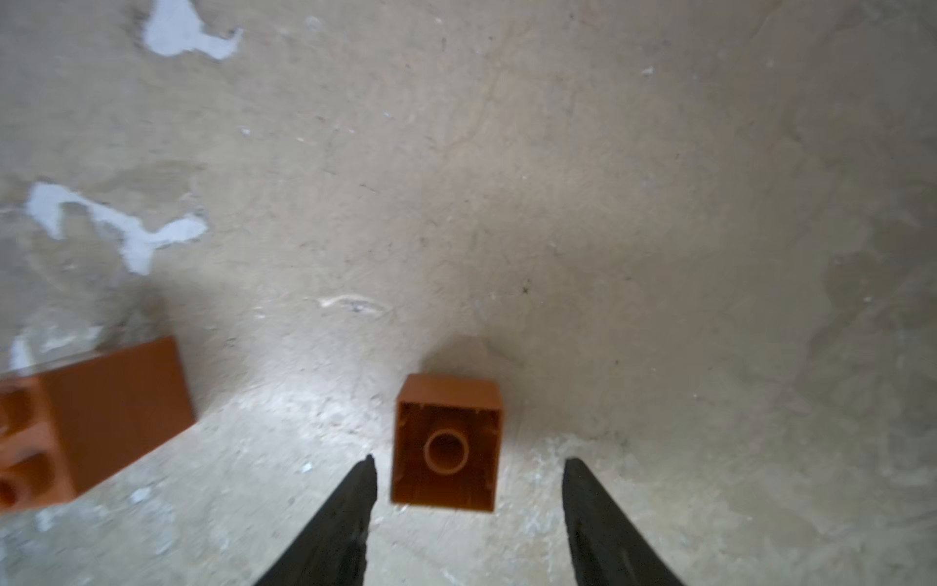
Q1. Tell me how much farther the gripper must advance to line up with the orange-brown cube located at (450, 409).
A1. 1.7 centimetres

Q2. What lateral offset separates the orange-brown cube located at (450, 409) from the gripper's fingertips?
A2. 0.6 centimetres to the left

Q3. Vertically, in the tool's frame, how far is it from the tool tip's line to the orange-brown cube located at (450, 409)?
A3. 0.9 centimetres up

